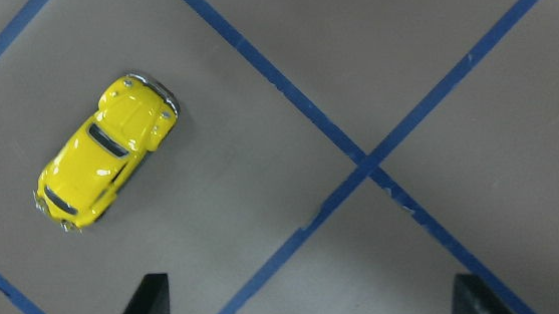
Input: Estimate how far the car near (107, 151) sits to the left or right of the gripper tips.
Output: left by 11.3cm
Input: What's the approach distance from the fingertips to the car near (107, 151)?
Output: 12.6cm
